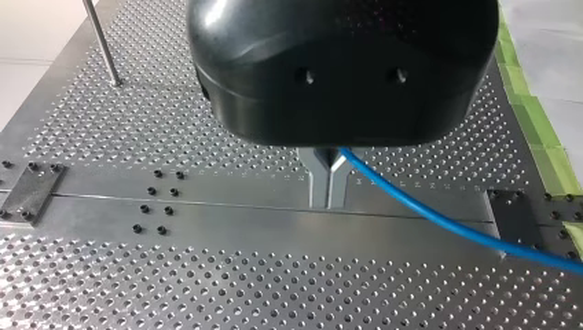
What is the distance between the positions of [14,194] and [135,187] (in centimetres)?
15.2

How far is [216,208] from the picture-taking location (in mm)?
541

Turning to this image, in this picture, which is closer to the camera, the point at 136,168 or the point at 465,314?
the point at 465,314

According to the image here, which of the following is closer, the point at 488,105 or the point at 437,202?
the point at 437,202

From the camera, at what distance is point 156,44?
783 mm

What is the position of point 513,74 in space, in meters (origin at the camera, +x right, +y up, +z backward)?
(0.384, 0.182, -0.741)

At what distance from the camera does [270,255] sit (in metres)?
0.501

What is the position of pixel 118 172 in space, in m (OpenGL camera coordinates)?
(-0.245, 0.008, -0.578)

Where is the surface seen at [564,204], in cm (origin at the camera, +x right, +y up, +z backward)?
(35.6, -3.5, -55.6)

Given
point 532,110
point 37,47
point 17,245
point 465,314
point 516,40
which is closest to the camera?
point 465,314

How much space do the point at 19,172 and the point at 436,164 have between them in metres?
0.580

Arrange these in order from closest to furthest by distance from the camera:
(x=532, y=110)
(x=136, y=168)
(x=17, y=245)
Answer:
1. (x=17, y=245)
2. (x=136, y=168)
3. (x=532, y=110)

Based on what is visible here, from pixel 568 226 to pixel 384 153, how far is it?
25.1 cm

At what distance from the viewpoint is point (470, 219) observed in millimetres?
538

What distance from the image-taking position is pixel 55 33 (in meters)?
1.705

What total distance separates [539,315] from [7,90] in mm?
1986

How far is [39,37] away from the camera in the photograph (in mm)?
1724

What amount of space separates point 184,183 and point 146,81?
0.806 ft

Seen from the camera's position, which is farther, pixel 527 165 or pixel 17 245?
pixel 527 165

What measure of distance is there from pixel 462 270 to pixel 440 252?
0.031 meters

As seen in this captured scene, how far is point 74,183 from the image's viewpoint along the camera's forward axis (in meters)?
0.563

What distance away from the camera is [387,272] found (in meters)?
0.486

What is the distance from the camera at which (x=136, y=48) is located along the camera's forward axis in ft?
2.535
